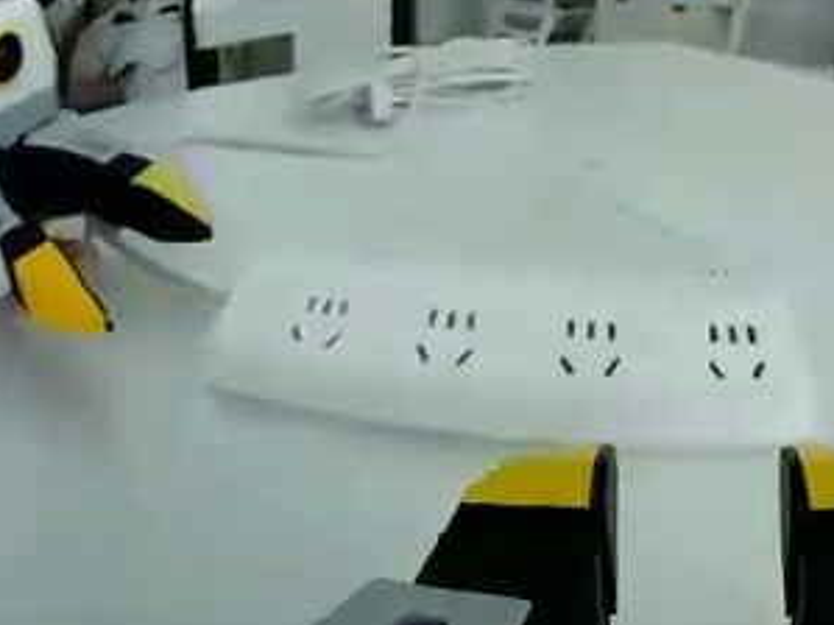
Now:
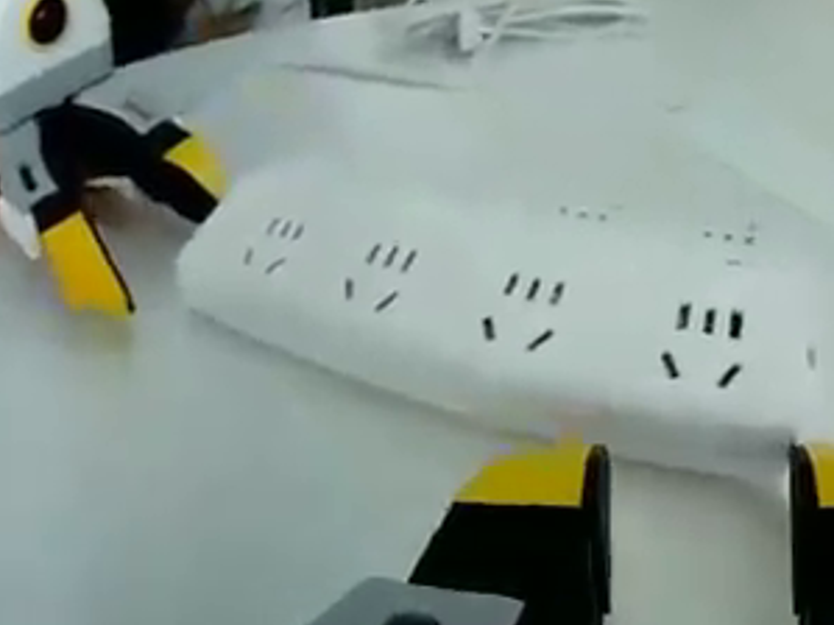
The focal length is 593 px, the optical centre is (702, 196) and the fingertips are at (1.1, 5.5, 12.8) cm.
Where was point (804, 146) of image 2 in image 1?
[709, 197]
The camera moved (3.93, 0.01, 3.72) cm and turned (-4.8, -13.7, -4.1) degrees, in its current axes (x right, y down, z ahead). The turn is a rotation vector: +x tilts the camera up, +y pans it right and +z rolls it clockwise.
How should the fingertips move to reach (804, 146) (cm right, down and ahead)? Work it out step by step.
Same point in image 1: (709, 197)
Lens distortion: small
Corrected for the turn = (709, 197) rotated by (4.8, 13.7, 4.1) degrees = (856, 152)
Shift in x = 856 - 804 = 52 px
Pixels from centre = 856 - 702 = 154 px
Depth = (focal length * move right - pixels from centre * move ahead) / shift = (593 * 3.93 - 154 * 3.72) / 52 = (2330.49 - 572.88) / 52 = 1757.61 / 52 = 33.8 cm
Right of the camera = (x - centre x) * depth / focal length = (804 - 702) * 33.8 / 593 = 5.8 cm
Down from the camera = (y - centre y) * depth / focal length = (146 - 196) * 33.8 / 593 = -2.8 cm
Offset = (right, down, depth) - fingertips = (5.8, -2.8, 33.8) - (1.1, 5.5, 12.8) = (4.7, -8.3, 21.0) cm
Between the fingers? no
